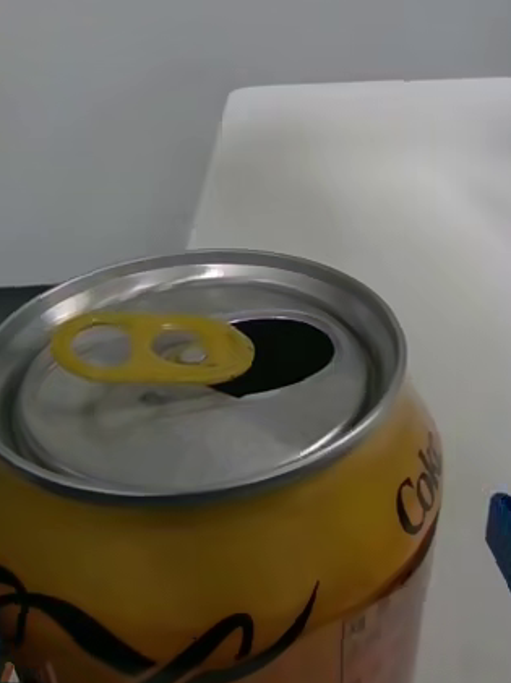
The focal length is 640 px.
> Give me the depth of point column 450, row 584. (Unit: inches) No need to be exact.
Approx. 8 inches.
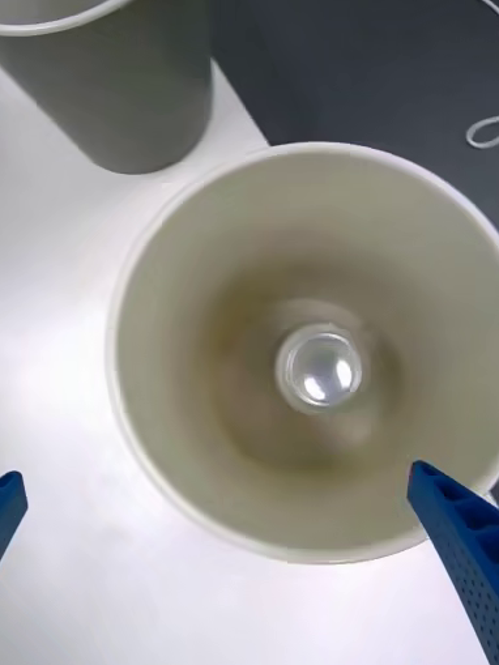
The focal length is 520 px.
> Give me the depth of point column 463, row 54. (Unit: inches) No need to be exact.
Approx. 24 inches.
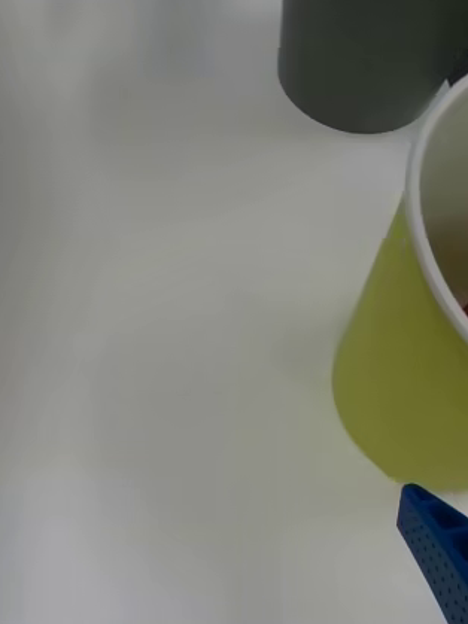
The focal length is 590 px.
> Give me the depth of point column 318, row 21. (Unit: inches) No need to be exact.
Approx. 20 inches.
